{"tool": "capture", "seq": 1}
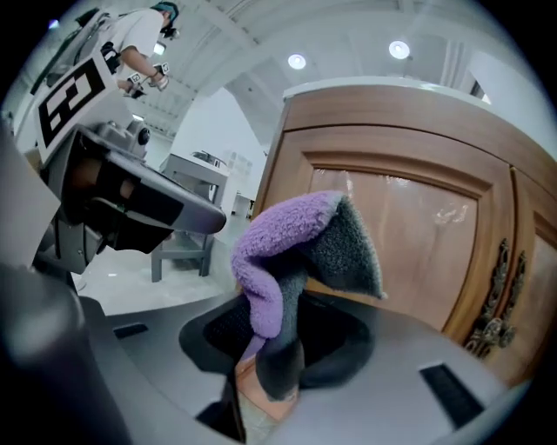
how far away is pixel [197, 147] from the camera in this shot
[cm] 241.2
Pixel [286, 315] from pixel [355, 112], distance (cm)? 20.0
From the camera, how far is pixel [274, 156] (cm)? 15.5
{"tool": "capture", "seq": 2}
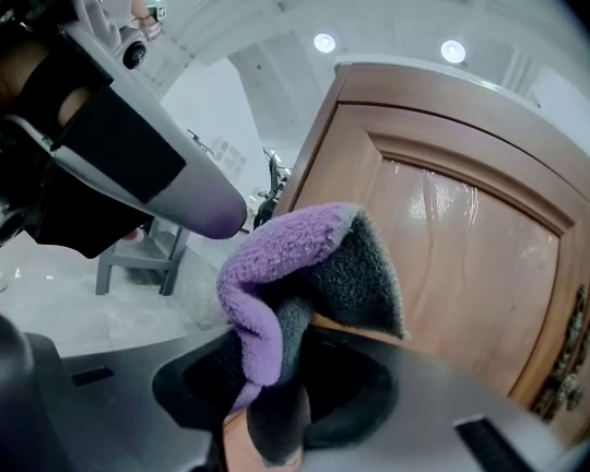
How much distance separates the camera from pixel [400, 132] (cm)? 10.6
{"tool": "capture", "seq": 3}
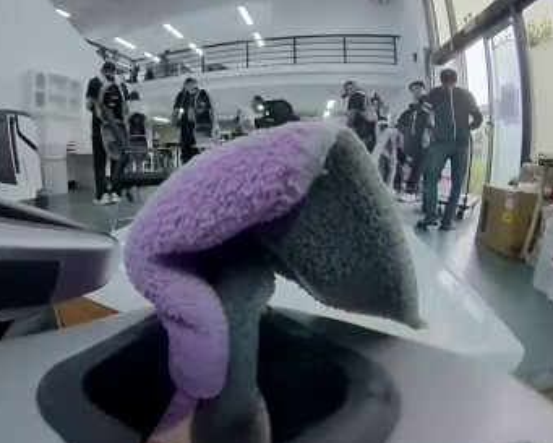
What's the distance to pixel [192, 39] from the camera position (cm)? 492.9
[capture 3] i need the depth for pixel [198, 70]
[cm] 536.9
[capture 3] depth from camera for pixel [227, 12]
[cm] 459.1
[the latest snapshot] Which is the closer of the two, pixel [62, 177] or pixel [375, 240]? pixel [375, 240]
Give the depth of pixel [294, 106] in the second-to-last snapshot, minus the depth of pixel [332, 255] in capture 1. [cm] 467.4
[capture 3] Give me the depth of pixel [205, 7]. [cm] 438.0
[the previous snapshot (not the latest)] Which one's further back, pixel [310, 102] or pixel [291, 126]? pixel [291, 126]
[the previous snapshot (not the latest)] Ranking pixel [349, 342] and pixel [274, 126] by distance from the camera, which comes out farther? pixel [274, 126]
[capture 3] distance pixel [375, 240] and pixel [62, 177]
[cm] 420.4
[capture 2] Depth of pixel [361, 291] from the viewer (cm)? 7.4
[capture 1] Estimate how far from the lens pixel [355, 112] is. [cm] 10.3
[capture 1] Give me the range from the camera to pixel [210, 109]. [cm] 232.4
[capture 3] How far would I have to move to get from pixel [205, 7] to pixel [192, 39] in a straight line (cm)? 90.1
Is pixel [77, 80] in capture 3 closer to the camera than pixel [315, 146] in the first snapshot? No.
